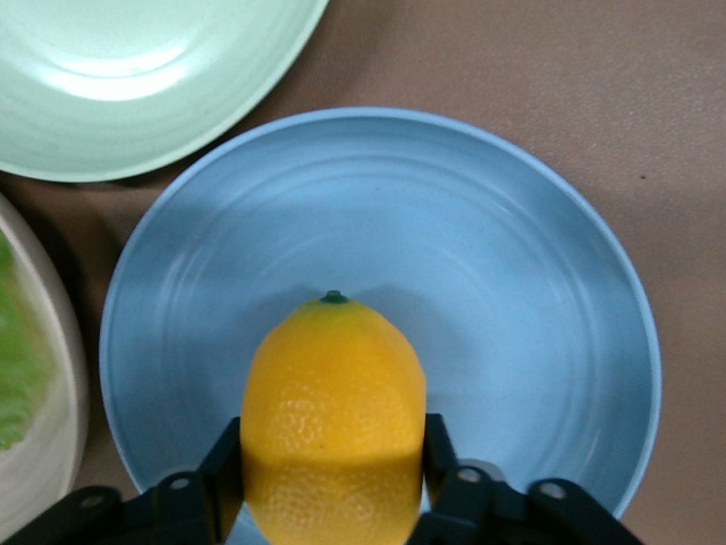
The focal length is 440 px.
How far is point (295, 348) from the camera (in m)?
0.13
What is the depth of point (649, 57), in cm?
14.6
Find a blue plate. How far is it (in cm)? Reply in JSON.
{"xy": [511, 284], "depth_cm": 15.4}
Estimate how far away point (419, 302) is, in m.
0.16
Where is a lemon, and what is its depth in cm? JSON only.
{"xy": [335, 413], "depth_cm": 12.0}
